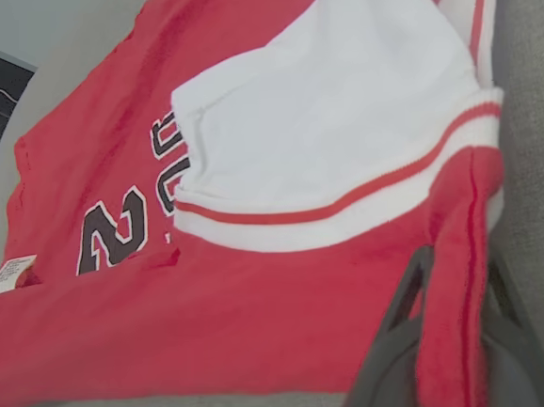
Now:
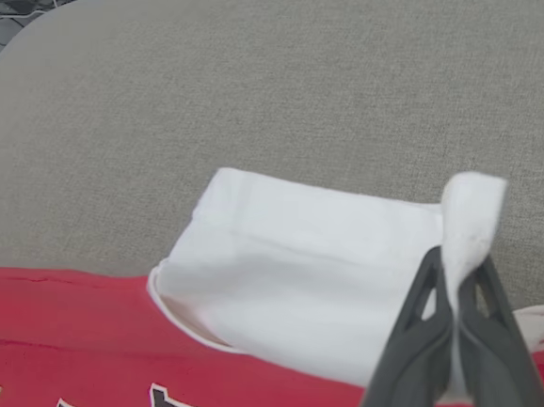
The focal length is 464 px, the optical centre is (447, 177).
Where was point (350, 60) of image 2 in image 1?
out of view
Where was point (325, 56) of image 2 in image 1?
out of view
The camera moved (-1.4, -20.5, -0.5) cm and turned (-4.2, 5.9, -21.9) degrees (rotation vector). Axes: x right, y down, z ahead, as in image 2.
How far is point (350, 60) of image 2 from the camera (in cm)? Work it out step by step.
Match in image 1: out of view, so can't triangulate
Depth by eye ≈ 28.4 cm
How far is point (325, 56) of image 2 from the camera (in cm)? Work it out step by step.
Match in image 1: out of view, so can't triangulate
Depth by eye ≈ 29.4 cm
